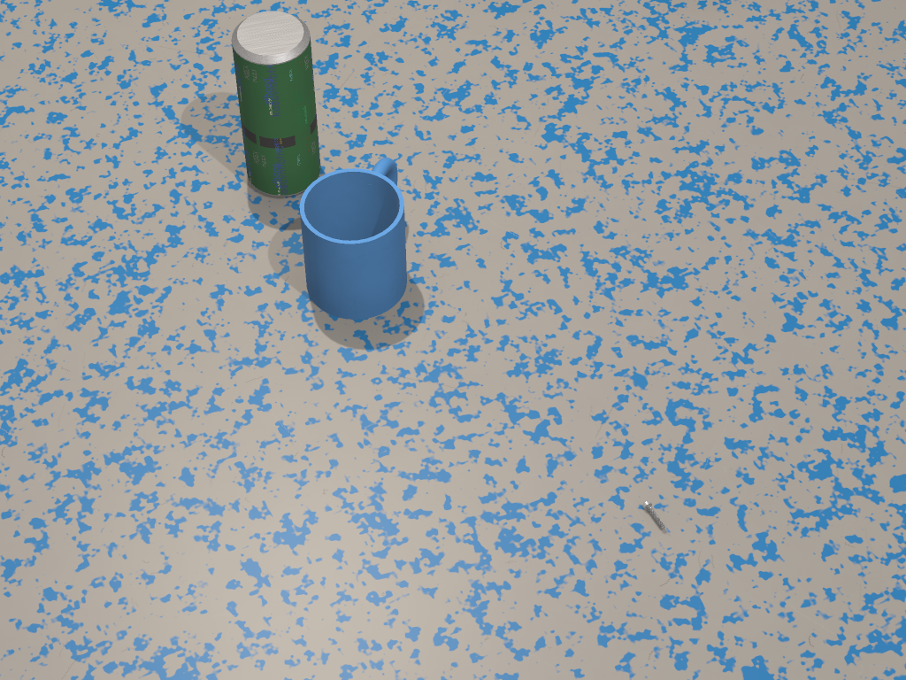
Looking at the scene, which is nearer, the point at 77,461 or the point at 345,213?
the point at 77,461

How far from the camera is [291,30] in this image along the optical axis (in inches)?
55.50

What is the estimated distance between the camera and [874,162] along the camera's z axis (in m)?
1.513

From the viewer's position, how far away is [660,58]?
1587 millimetres

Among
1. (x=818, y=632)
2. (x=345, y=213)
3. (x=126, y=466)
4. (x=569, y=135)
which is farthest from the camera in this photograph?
(x=569, y=135)

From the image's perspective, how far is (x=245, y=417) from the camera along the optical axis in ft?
4.483

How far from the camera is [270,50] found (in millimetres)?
1397

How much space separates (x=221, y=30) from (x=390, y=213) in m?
0.280

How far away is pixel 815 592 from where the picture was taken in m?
1.275

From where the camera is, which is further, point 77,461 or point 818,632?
point 77,461

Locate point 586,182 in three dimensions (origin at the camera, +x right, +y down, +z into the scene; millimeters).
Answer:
(96, -113, 1502)

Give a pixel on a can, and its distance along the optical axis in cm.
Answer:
[277,102], 142.1 cm

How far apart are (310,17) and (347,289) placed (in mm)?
313

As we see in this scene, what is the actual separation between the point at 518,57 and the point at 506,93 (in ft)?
0.135

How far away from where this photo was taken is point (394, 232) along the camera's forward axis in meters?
1.376

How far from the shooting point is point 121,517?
131.6cm

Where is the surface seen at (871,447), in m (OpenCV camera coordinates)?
(0.269, 0.069, 1.346)

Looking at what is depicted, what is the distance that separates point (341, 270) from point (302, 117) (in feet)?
0.412
